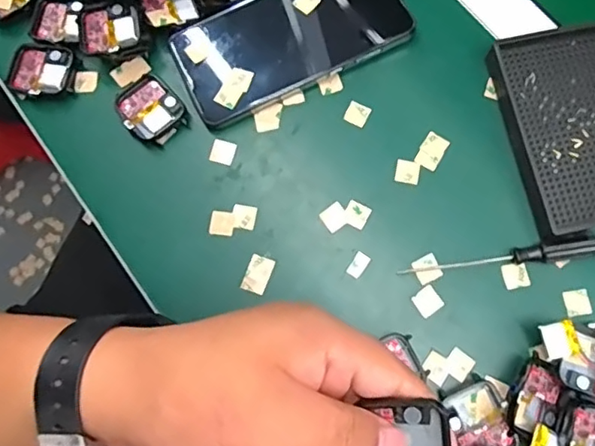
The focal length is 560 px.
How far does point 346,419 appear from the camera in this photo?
22.9 cm

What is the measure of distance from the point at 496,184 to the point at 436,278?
2.99 inches

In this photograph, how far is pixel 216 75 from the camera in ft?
1.274

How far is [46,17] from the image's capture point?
412 mm

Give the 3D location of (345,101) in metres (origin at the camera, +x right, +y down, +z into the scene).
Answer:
(0.034, -0.086, 0.388)

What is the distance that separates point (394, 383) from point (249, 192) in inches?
7.00

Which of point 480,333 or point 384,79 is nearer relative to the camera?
point 480,333

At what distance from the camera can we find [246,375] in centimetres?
22.2

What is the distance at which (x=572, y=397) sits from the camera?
331 millimetres

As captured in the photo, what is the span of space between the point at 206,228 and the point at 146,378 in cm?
15.8

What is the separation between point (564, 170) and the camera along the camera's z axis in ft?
1.145

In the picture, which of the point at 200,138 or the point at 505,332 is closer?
the point at 505,332

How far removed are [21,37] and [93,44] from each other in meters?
0.065

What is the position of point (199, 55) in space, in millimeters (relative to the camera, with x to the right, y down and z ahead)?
(-68, -118, 394)

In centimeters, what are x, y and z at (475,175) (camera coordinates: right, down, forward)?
(12.0, -3.2, 36.9)

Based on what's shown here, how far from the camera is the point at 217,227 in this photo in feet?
1.237

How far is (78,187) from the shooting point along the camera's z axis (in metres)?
0.391

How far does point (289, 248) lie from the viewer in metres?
0.372

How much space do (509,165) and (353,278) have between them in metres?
0.130

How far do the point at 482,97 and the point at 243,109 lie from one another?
0.167 m

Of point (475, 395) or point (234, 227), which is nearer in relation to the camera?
point (475, 395)
